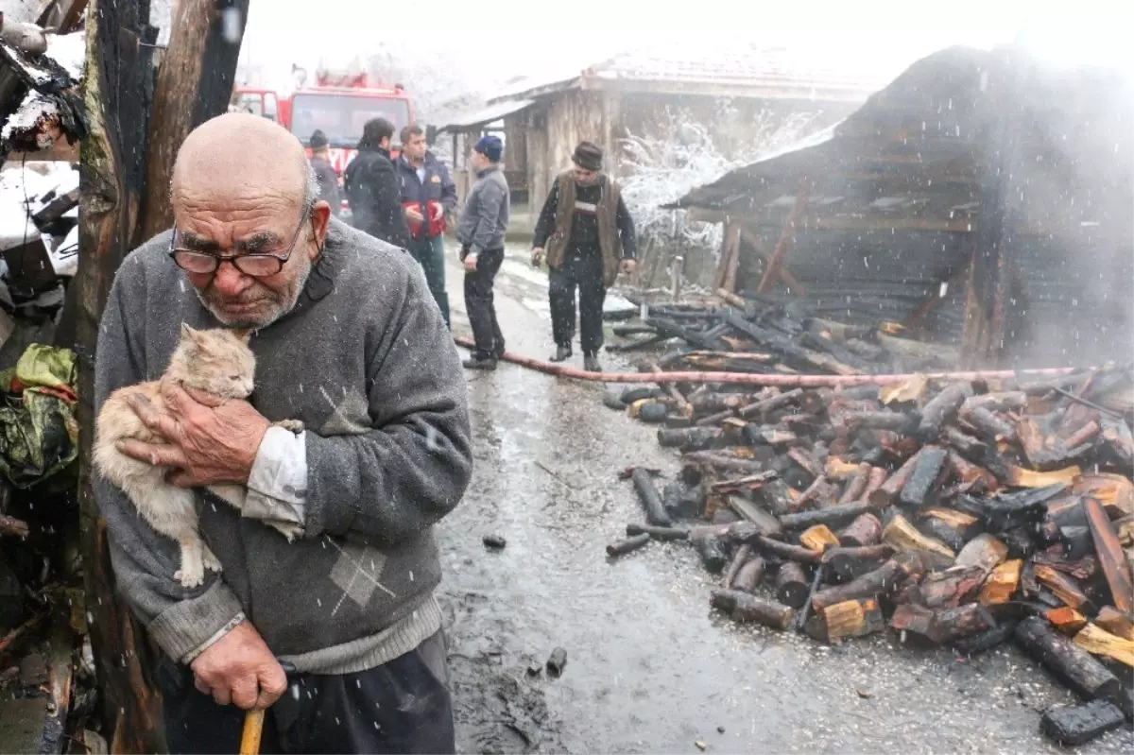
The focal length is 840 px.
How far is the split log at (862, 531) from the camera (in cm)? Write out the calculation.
Edges: (838, 532), (882, 532)
Real size ≈ 26.7 cm
Size in pixels = 882 − 838 = 44 px
Depth = focal length × real size ÷ size in pixels = 840 × 26.7 ÷ 44 = 509.7 cm
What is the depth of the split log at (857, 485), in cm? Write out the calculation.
Edges: (865, 461), (844, 503)
Real size ≈ 32.1 cm
Size in pixels = √((865 − 844)² + (503 − 461)²) = 47 px
Depth = focal length × real size ÷ size in pixels = 840 × 32.1 ÷ 47 = 573.7 cm
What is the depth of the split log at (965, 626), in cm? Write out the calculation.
Edges: (926, 635), (993, 617)
Real size ≈ 35.3 cm
Size in pixels = √((993 − 926)² + (635 − 617)²) = 69 px
Depth = focal length × real size ÷ size in pixels = 840 × 35.3 ÷ 69 = 429.7 cm
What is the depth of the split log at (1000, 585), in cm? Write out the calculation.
Edges: (1016, 558), (989, 606)
Real size ≈ 29.5 cm
Size in pixels = √((1016 − 989)² + (606 − 558)²) = 55 px
Depth = focal length × real size ÷ size in pixels = 840 × 29.5 ÷ 55 = 450.5 cm
